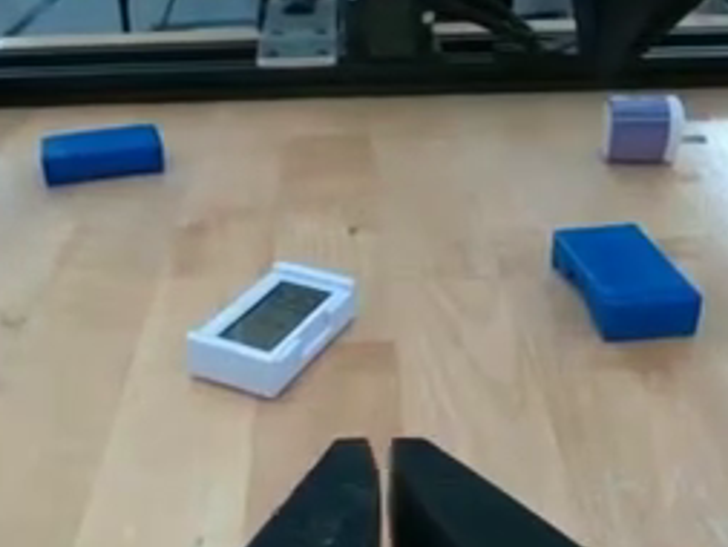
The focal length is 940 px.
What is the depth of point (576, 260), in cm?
35.0
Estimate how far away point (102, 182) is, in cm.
47.3
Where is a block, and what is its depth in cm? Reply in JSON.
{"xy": [640, 295], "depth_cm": 32.4}
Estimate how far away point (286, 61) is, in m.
0.571
